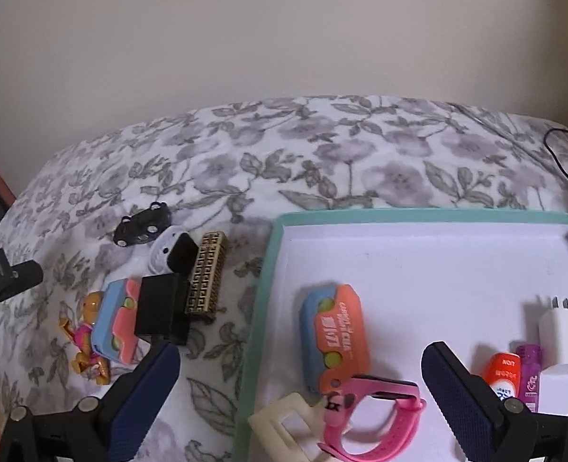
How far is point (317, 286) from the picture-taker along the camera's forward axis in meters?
0.21

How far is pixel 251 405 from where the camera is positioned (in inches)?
5.83

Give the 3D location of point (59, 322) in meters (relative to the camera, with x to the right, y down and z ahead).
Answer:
(-0.255, 0.095, 0.244)

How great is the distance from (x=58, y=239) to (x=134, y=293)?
25.2 cm

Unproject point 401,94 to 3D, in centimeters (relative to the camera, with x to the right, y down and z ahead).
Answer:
(18.0, -21.7, 39.5)

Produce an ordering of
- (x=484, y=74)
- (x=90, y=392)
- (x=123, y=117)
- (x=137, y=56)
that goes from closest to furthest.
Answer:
(x=90, y=392) < (x=484, y=74) < (x=137, y=56) < (x=123, y=117)

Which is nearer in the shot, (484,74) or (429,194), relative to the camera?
(429,194)

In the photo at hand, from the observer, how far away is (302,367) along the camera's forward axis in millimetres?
174

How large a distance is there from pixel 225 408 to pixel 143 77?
58.4 cm

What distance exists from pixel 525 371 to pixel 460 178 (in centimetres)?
19.8

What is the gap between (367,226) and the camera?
8.76 inches

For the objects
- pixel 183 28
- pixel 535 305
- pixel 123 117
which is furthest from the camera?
pixel 123 117

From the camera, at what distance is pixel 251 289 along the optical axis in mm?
225

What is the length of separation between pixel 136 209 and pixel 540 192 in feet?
1.54

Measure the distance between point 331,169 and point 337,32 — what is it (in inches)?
9.47

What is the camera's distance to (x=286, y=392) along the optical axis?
0.17m

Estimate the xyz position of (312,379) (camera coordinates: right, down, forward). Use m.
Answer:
(0.016, 0.085, 0.151)

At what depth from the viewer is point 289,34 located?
1.230 feet

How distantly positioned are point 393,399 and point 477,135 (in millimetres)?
333

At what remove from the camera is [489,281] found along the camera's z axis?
17.9 centimetres

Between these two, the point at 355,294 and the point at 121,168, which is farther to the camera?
the point at 121,168

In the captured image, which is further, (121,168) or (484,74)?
(121,168)

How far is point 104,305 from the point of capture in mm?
197
